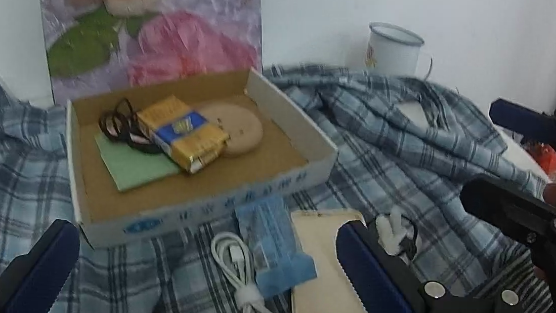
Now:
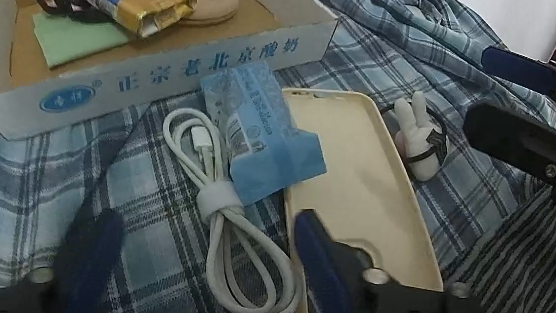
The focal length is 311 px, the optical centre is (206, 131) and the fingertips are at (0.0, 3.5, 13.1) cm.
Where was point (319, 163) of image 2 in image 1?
[313, 274]
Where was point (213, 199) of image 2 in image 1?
[245, 296]
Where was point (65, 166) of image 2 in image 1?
[142, 271]
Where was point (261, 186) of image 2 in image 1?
[276, 288]
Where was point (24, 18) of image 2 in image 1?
[87, 137]
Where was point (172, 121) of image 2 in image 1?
[217, 242]
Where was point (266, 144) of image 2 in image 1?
[278, 263]
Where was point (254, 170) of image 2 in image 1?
[270, 279]
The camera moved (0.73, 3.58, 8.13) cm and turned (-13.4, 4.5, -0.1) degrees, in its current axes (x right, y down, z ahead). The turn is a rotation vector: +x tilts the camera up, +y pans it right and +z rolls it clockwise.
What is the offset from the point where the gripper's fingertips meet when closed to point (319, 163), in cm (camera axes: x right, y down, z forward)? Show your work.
Match in image 1: (313, 274)
Lens distortion: too large to triangulate
Depth by eye ≈ 13.3 cm
Right of the camera ≈ 5.1 cm
Down from the camera ≈ 1.5 cm
From the fingertips = (right, down, depth) − fingertips = (5.1, 1.5, 13.3) − (0.0, 3.5, 13.1) = (5.1, -2.0, 0.2) cm
Between the fingers? no
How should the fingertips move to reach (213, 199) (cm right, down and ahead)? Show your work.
Match in image 1: (245, 296)
Lens distortion: too large to triangulate
Depth by eye ≈ 13.1 cm
Right of the camera = (x − centre x) × depth / focal length = (213 − 206) × 13.1 / 311 = 0.3 cm
Down from the camera = (y − centre y) × depth / focal length = (199 − 131) × 13.1 / 311 = 2.9 cm
From the fingertips = (right, down, depth) − fingertips = (0.3, 2.9, 13.1) − (0.0, 3.5, 13.1) = (0.3, -0.6, 0.0) cm
Between the fingers? yes
